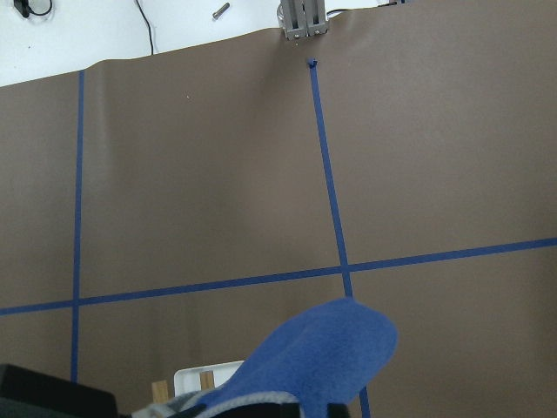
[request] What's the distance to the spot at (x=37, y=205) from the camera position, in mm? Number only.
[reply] 655
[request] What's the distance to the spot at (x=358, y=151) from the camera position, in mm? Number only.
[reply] 588
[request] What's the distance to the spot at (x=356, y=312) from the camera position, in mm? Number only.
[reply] 260
